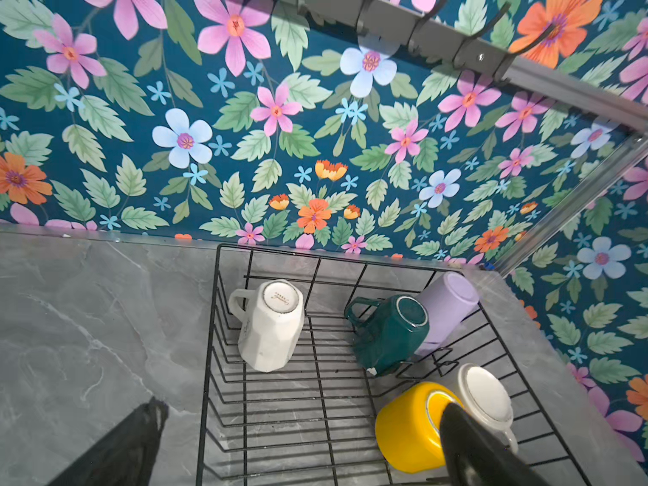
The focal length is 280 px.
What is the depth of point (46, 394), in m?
0.340
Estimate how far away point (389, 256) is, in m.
0.719
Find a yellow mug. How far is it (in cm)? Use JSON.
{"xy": [406, 428], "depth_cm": 33.0}
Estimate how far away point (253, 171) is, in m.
0.503
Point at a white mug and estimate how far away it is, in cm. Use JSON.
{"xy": [273, 315], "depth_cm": 33.8}
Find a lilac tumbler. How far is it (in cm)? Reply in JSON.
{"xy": [449, 299], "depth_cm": 42.8}
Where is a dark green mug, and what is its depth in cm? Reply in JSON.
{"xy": [392, 333], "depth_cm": 39.0}
